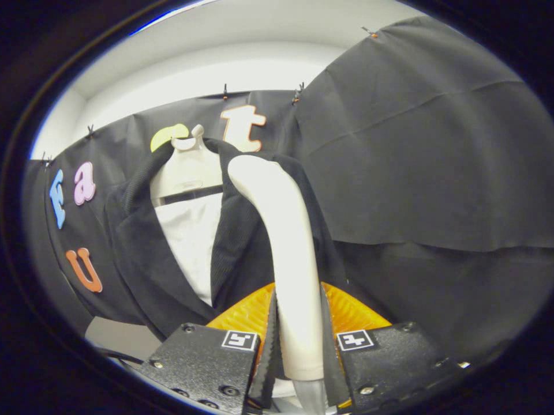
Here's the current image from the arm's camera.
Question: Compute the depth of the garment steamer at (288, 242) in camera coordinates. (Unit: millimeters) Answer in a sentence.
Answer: The garment steamer at (288, 242) has a depth from the camera of 120 millimeters.

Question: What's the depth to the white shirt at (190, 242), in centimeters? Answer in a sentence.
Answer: The white shirt at (190, 242) sits 25.4 centimeters from the camera.

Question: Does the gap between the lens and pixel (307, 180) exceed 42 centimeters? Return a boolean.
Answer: False

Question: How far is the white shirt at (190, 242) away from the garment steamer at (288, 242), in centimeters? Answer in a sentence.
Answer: The actual distance between the white shirt at (190, 242) and the garment steamer at (288, 242) is close to 19.6 centimeters.

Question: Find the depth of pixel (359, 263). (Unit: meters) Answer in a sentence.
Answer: Looking through the camera, pixel (359, 263) is about 0.580 meters away.

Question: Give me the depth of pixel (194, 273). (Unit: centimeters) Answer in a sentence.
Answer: Measured from the camera, pixel (194, 273) is 24.9 centimeters away.

